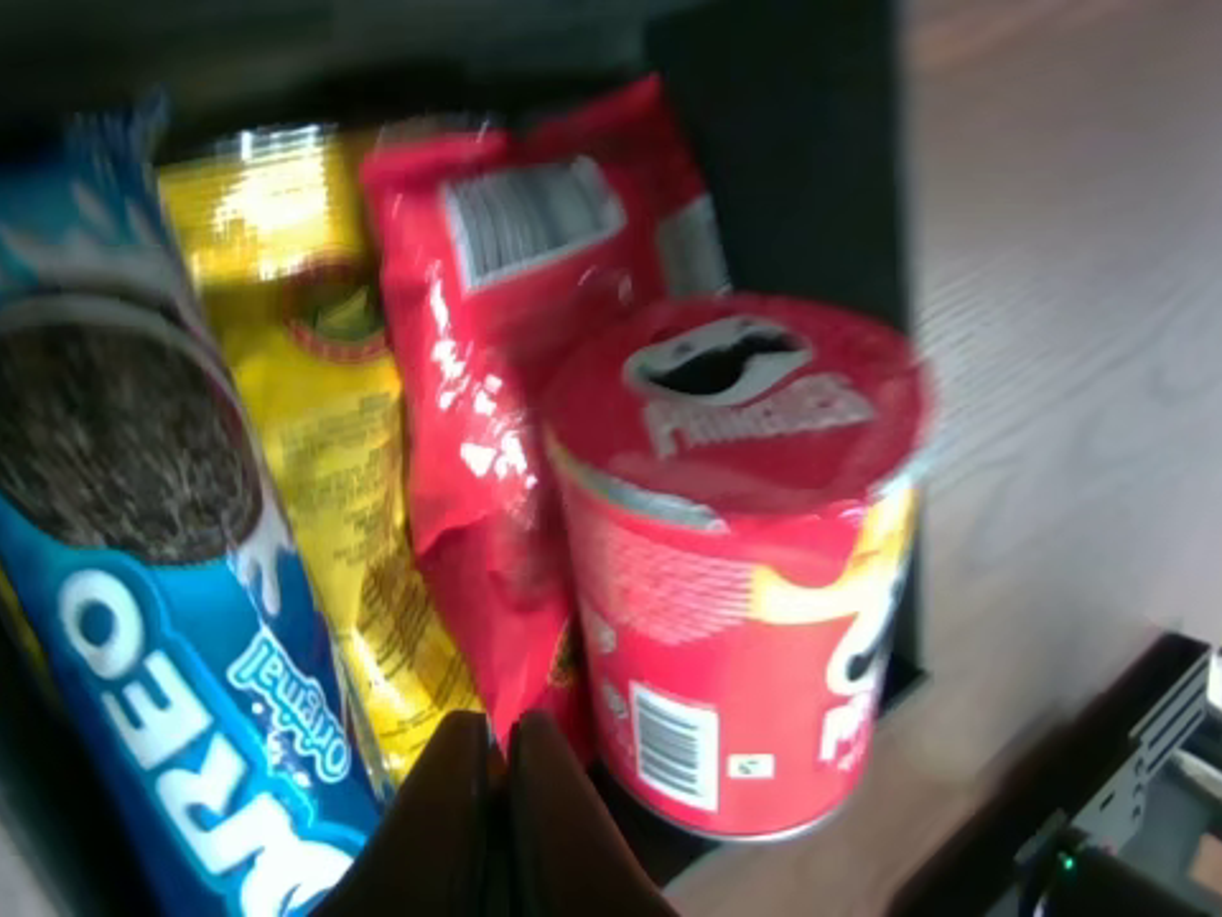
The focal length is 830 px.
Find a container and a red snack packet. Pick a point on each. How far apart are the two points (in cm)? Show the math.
Container: at (737, 408), depth: about 14.8 cm
Red snack packet: at (546, 227), depth: about 16.4 cm
Difference across the image: about 4.9 cm
Depth difference = 16.4 - 14.8 = 1.6 cm
Total distance = sqrt(difference across the image^2 + depth difference^2) = sqrt(4.9^2 + 1.6^2) = 5.2 cm
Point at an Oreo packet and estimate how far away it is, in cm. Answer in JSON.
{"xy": [19, 263], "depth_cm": 11.0}
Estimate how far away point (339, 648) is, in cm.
16.5
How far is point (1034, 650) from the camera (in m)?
0.43
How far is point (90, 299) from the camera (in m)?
0.12
